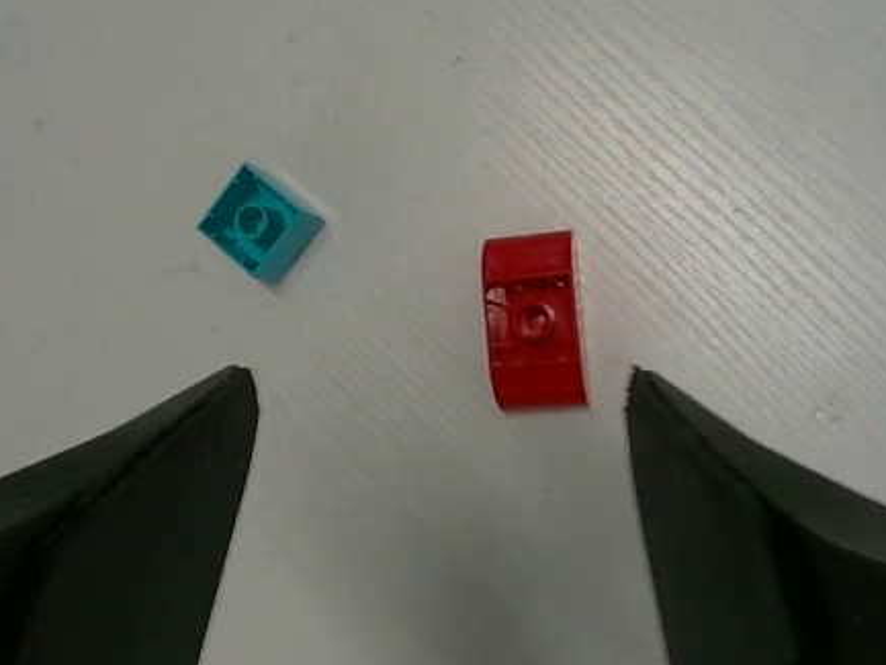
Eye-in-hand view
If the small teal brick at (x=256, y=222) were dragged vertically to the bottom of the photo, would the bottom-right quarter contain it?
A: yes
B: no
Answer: B
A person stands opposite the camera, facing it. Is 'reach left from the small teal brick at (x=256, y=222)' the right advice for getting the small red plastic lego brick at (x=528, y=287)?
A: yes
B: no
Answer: A
